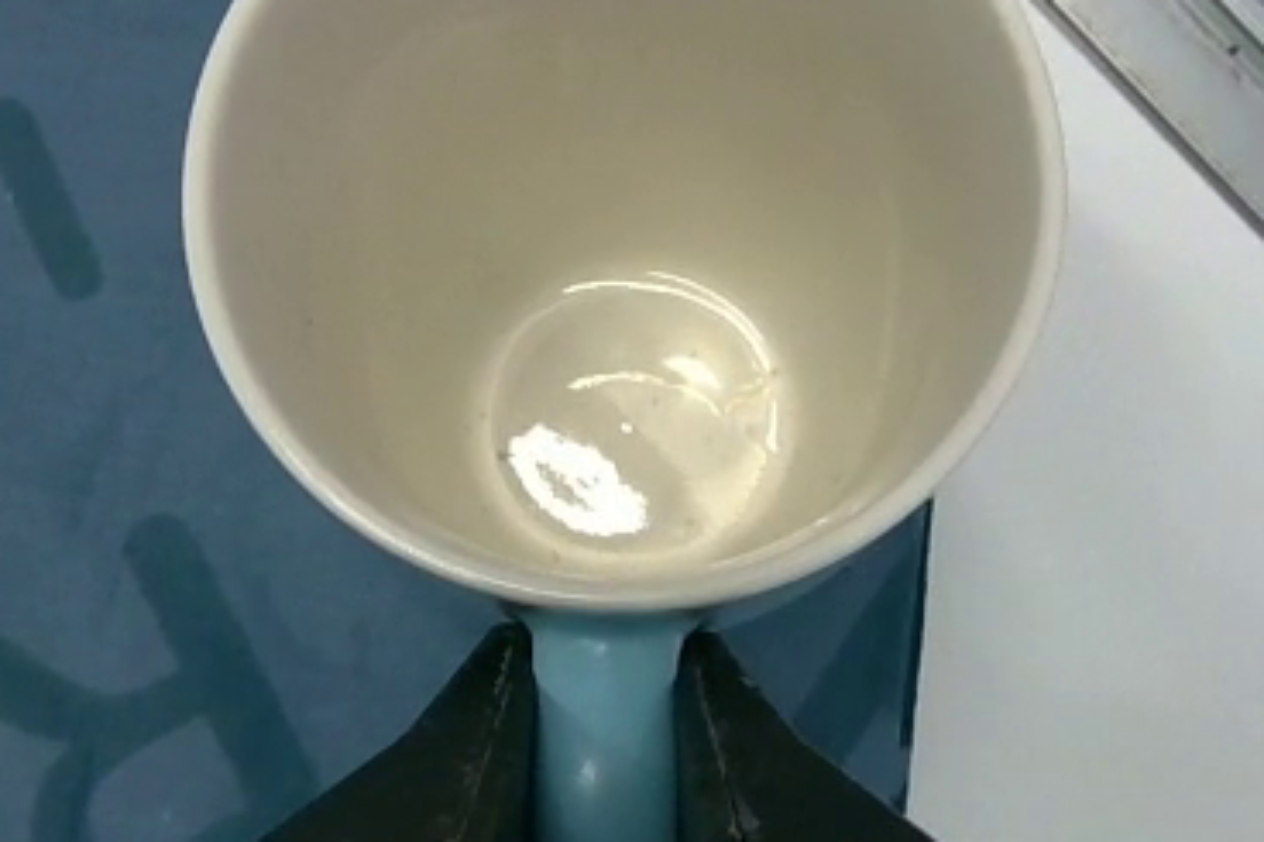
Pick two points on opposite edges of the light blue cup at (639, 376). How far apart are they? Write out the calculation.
True size ~ 7.2 cm
Opposite edges: (193, 115), (892, 525)
Size in pixels = sqrt((892 - 193)**2 + (525 - 115)**2) = 810 px
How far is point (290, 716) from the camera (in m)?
0.218
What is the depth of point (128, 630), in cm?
21.6
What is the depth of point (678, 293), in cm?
16.9
